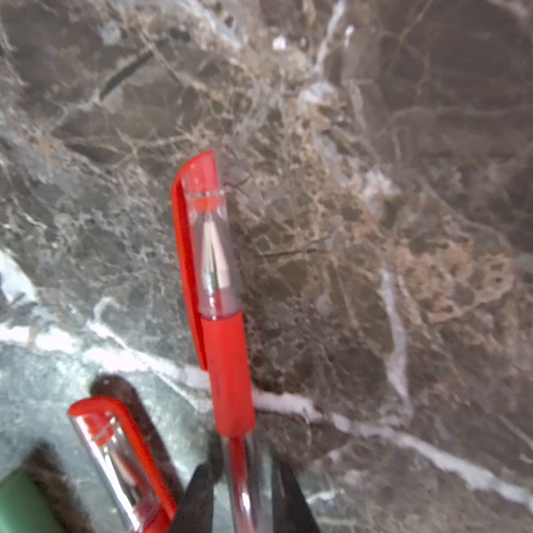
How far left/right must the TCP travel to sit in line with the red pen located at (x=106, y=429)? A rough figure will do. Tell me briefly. Probably 0.04 m to the left.
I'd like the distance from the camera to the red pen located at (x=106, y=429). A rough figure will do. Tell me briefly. The depth is 0.09 m.
